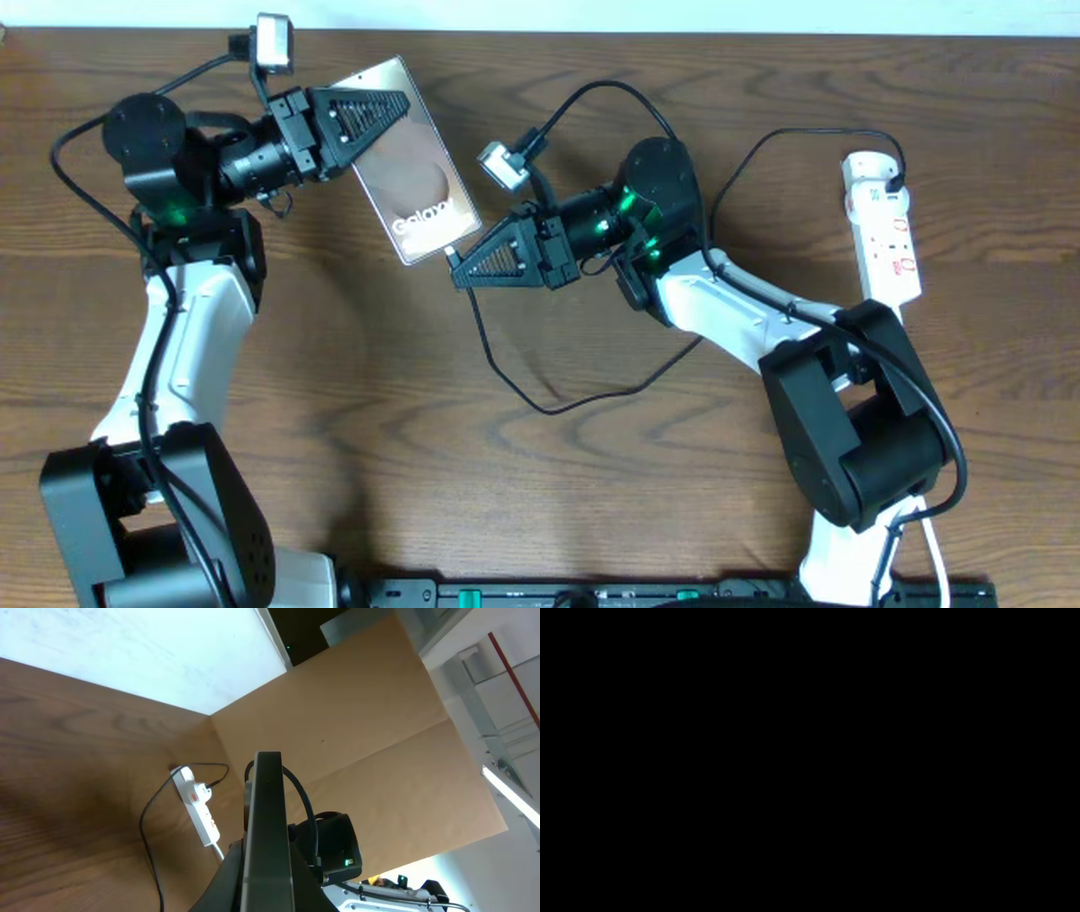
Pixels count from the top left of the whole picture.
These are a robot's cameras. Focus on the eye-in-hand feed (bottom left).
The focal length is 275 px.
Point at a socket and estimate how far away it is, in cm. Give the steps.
Location: (199, 807)
Endpoints: (183, 766), (218, 840)
Size in the image = √((218 - 183)² + (840 - 766)²) = 82 px
Actual size ≈ 20.4 cm
Depth = focal length · actual size / size in the image = 275 · 20.4 / 82 = 68.4 cm
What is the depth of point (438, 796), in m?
0.906
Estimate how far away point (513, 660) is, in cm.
249.3
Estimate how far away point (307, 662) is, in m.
0.996
